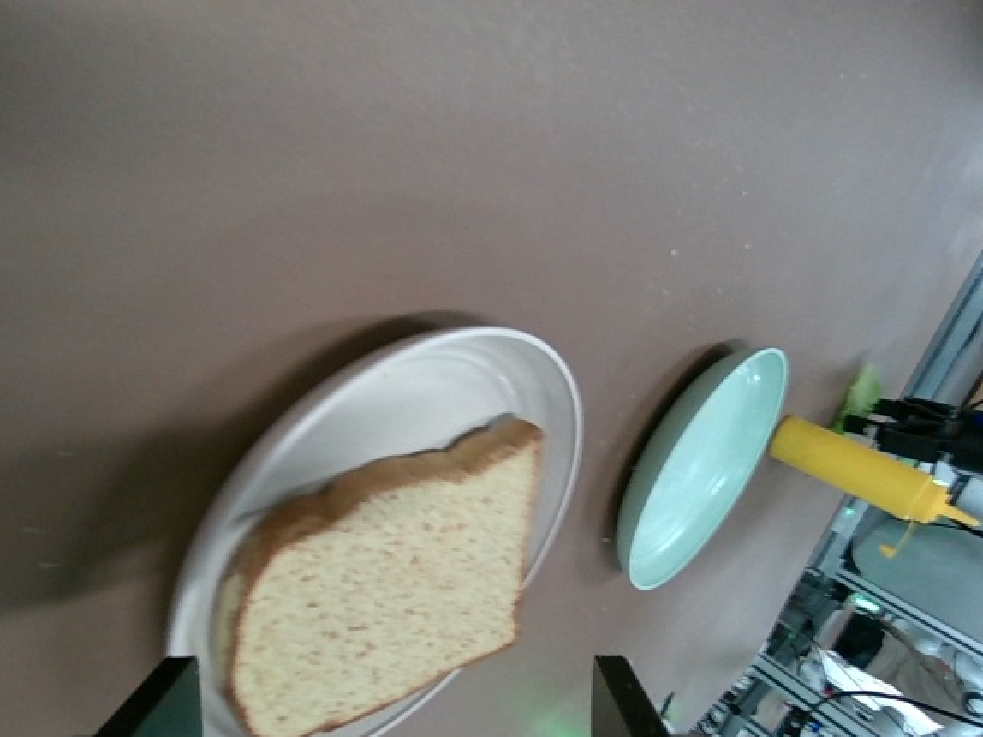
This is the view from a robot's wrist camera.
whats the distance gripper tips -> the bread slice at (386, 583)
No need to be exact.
The bread slice at (386, 583) is located 10 cm from the end effector's fingertips.
